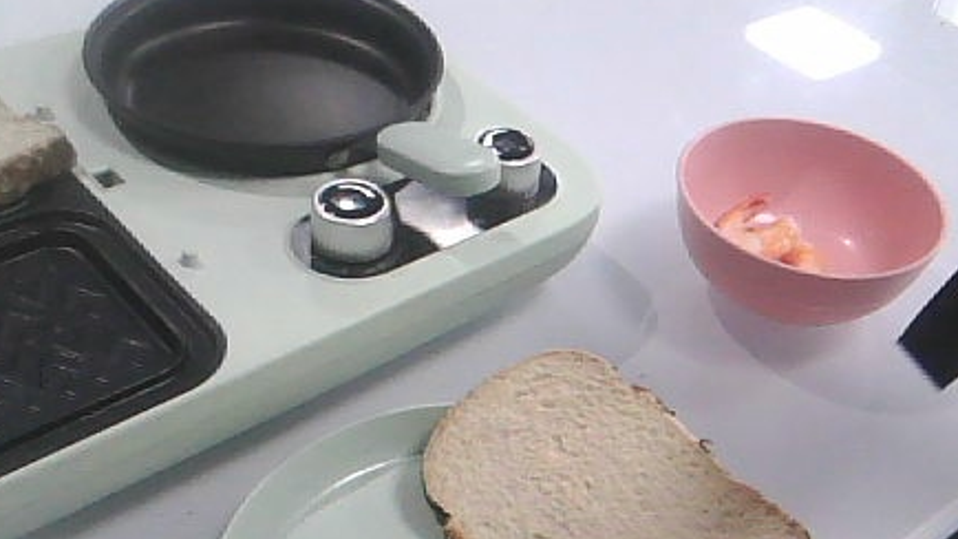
In reality, the bowl is thirteen centimetres wide.
